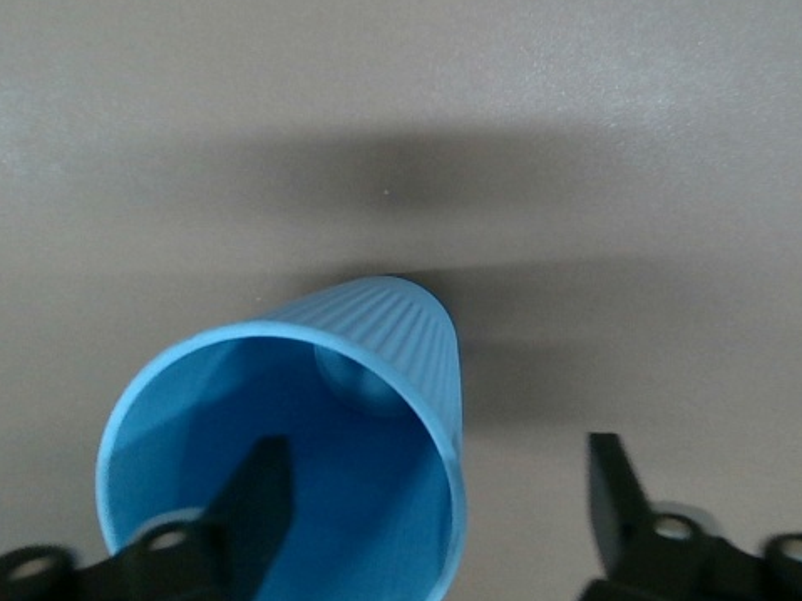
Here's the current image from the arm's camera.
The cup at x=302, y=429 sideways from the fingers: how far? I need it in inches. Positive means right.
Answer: -2.0
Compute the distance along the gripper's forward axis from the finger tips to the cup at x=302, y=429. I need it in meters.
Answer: 0.058
